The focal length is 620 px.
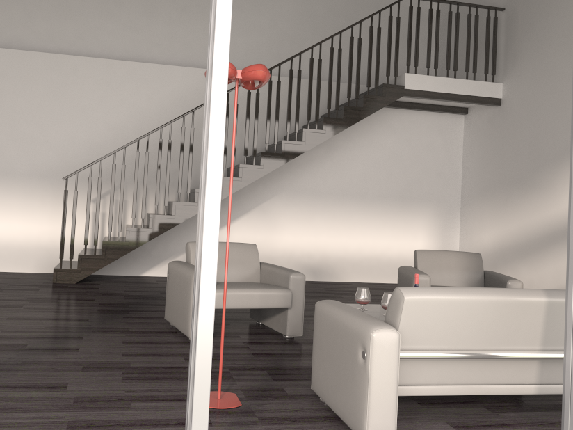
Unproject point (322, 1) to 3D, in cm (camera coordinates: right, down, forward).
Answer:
(60, -359, 1023)

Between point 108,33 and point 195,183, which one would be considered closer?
point 195,183

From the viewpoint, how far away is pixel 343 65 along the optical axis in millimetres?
10348

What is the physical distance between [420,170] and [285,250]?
2.47 meters

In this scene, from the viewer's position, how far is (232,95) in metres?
8.87

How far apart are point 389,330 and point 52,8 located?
8.38m

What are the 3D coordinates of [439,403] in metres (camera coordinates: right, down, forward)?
(0.86, 1.05, 3.55)

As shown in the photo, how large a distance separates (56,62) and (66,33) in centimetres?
120

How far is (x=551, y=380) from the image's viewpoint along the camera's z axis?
3.13m

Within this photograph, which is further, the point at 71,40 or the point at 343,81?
the point at 343,81

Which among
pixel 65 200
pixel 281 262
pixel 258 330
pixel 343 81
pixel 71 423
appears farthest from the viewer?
pixel 343 81

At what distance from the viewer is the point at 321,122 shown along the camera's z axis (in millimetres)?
8260

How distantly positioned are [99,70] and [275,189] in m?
3.02

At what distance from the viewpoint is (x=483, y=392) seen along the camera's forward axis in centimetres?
304

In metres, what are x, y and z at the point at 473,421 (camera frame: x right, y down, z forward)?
(0.96, 1.06, 3.28)

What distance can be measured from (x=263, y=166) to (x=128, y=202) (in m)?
2.02

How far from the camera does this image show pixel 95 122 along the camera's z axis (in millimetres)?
8390

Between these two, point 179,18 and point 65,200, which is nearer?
point 65,200

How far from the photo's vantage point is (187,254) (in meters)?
5.32

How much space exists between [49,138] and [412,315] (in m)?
6.78

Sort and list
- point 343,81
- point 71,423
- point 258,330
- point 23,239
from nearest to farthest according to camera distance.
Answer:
point 71,423 → point 258,330 → point 23,239 → point 343,81

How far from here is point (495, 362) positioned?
3016 millimetres

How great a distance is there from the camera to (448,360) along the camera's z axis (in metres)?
2.95
